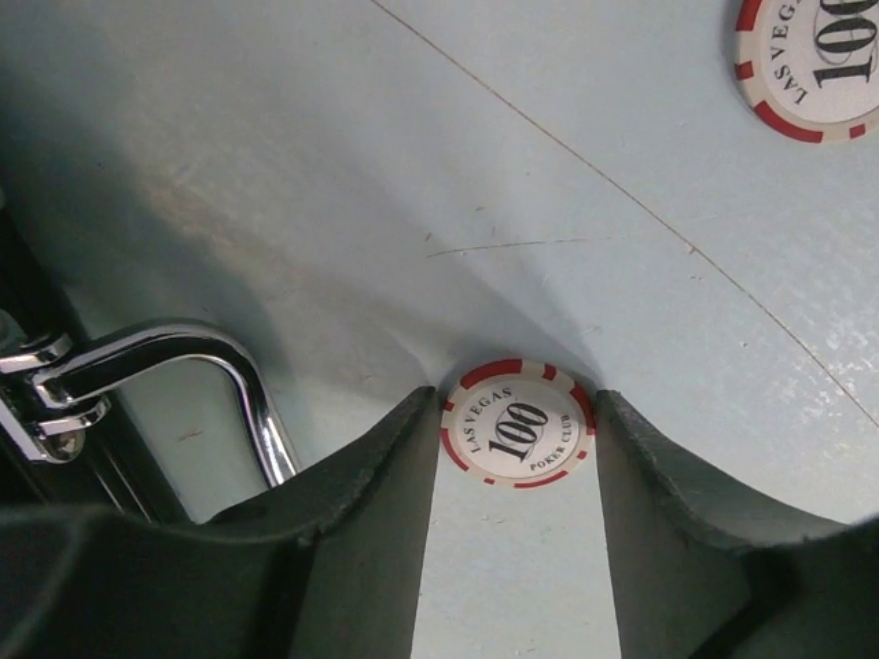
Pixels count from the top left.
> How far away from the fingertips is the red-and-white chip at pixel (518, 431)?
9 millimetres
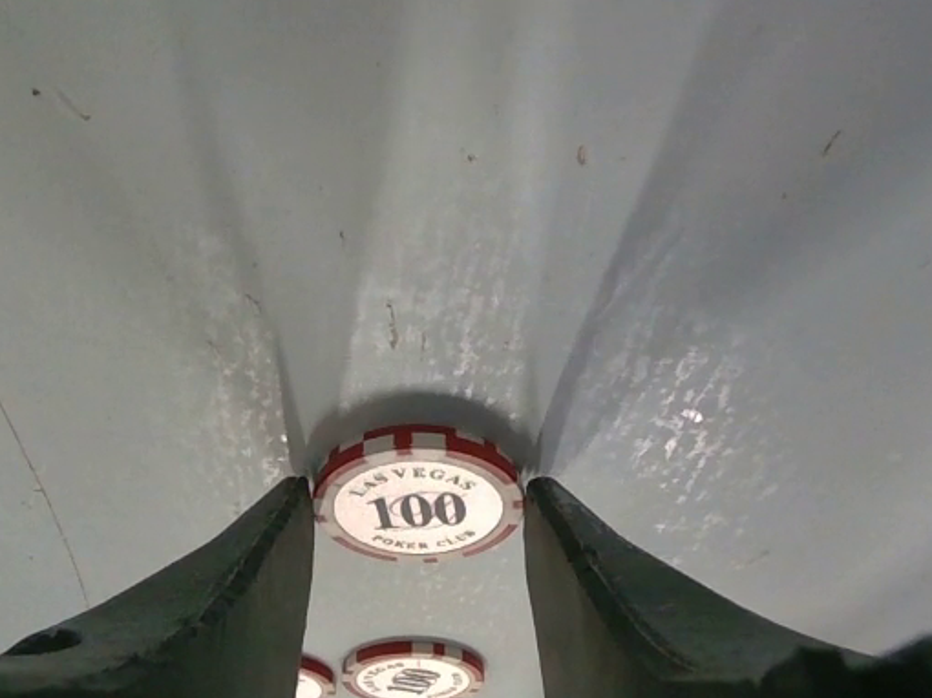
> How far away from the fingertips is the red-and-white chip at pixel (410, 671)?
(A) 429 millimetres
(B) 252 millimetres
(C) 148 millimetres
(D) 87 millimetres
D
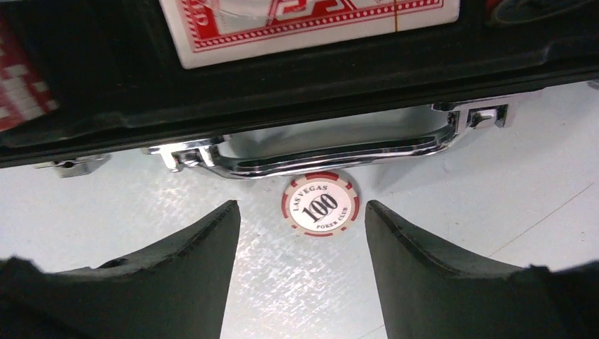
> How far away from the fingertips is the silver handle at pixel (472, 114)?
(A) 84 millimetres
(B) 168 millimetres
A
